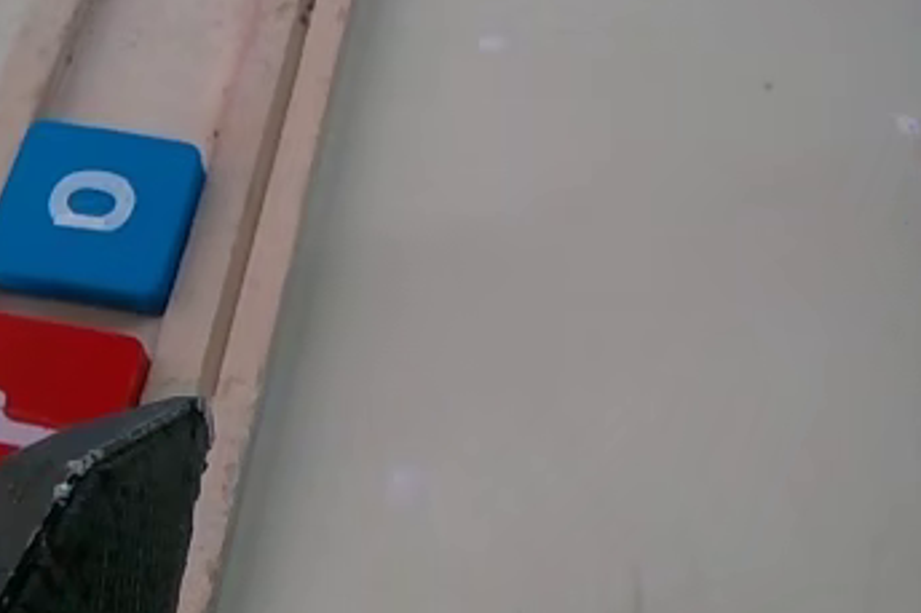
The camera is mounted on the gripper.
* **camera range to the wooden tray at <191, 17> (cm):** 20.6
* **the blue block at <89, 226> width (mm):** 32
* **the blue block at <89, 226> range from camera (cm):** 17.7
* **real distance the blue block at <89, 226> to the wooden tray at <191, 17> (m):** 0.054
